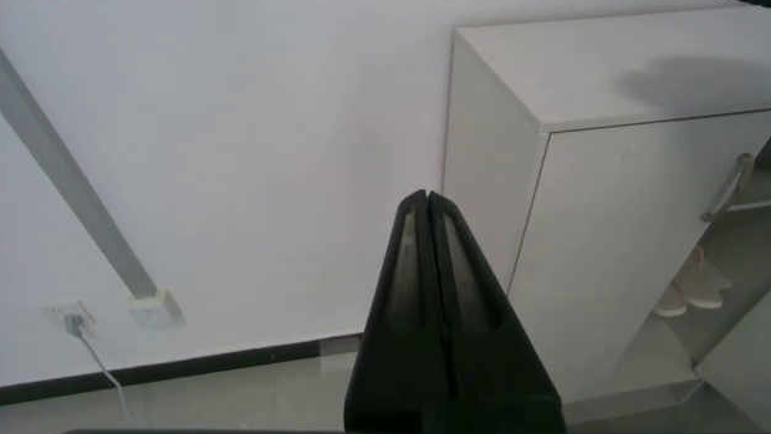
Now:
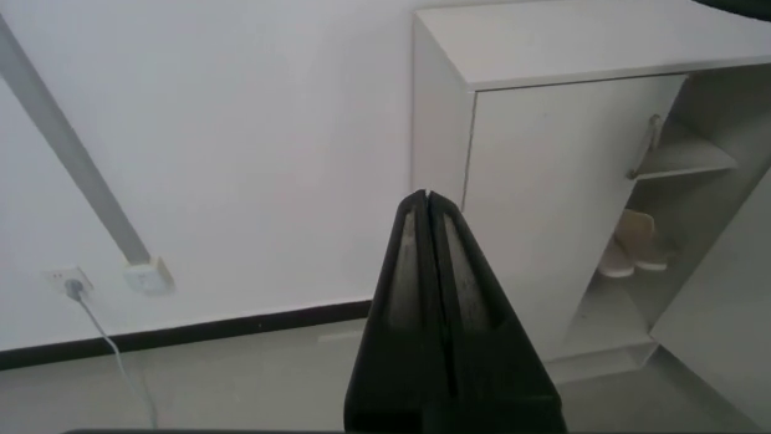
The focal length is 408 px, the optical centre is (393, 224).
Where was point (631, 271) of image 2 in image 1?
[683, 310]
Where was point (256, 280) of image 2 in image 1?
[270, 311]
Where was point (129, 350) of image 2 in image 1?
[133, 383]
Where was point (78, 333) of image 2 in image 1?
[78, 368]
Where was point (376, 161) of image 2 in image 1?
[403, 188]
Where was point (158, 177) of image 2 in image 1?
[166, 207]
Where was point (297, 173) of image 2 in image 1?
[318, 202]
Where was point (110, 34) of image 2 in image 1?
[115, 56]
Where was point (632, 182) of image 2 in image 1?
[707, 223]
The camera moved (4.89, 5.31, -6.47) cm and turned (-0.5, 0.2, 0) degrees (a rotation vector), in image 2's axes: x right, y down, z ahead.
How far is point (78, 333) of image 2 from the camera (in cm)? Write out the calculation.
Same point in image 1: (78, 368)
Lens distortion: small
Corrected for the turn = (78, 368) rotated by (0.5, -0.2, 0) degrees = (77, 364)
Parallax in y = 364 - 333 = 31 px
Pixels from centre = 364 - 224 = 140 px
Depth = (focal length × move down - pixels from centre × move ahead) / parallax = (408 × 5.31 - 140 × (-6.47)) / 31 = (2166.48 - (-905.8)) / 31 = 3072.28 / 31 = 99.1 cm
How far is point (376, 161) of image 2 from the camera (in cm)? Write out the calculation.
Same point in image 1: (403, 188)
Lens distortion: small
Corrected for the turn = (403, 188) rotated by (0.5, -0.2, 0) degrees = (402, 184)
Parallax in x = 402 - 376 = 26 px
Pixels from centre = 402 - 393 = 9 px
Depth = (focal length × move right - pixels from centre × move ahead) / parallax = (408 × 4.89 - 9 × (-6.47)) / 26 = (1995.12 - (-58.23)) / 26 = 2053.35 / 26 = 79.0 cm
